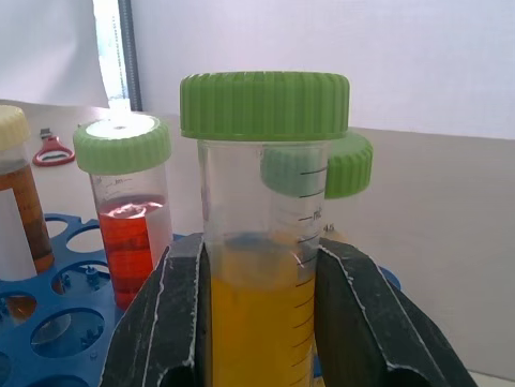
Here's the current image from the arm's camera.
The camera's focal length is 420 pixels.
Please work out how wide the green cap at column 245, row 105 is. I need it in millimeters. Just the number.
11
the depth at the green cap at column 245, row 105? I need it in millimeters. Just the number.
72
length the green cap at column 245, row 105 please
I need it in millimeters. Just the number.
31
